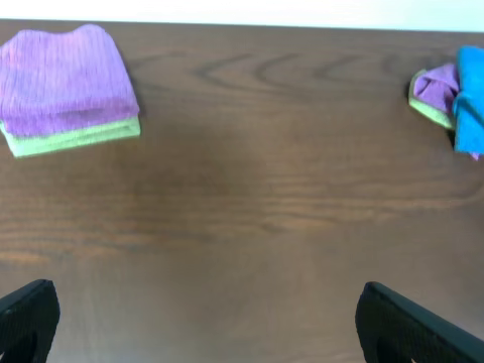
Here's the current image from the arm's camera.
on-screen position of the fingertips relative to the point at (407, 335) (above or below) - Above.
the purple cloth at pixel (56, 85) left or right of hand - Left.
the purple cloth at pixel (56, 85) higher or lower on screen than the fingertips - Higher.
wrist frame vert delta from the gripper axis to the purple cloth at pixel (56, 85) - 0.3 inches up.
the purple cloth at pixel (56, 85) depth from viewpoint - 14.5 inches.
